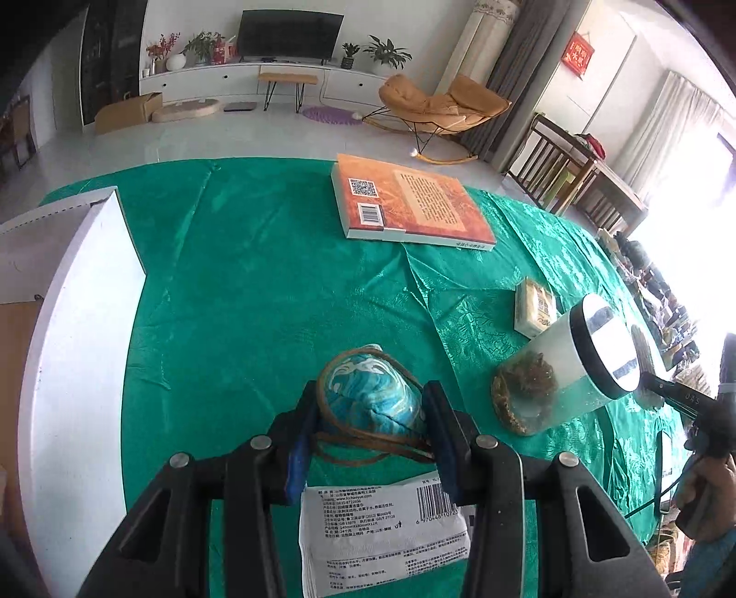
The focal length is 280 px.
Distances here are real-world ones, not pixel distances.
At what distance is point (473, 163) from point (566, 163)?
2.654ft

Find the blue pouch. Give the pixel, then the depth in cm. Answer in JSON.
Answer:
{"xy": [368, 400], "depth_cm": 9.3}

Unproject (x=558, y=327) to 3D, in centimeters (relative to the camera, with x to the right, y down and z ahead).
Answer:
(14.1, 0.8, 18.1)

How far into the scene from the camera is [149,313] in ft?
0.621

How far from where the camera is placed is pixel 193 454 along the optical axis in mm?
148

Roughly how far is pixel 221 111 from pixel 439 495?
2.641 meters

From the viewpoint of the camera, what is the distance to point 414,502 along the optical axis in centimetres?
15.5

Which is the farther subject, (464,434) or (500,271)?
(500,271)

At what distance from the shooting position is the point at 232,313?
8.48 inches

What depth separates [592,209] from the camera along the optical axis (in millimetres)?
2375

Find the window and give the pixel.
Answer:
[690,192]

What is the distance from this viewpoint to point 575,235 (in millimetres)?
555

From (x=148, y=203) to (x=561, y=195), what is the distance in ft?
7.532

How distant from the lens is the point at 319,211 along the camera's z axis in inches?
12.34

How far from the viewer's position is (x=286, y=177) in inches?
13.31

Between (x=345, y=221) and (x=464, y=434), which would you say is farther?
(x=345, y=221)

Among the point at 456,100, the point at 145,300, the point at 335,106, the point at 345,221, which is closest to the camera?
the point at 145,300

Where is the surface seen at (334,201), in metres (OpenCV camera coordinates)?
(-0.047, -0.144, 0.332)

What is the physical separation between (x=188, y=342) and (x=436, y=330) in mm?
218
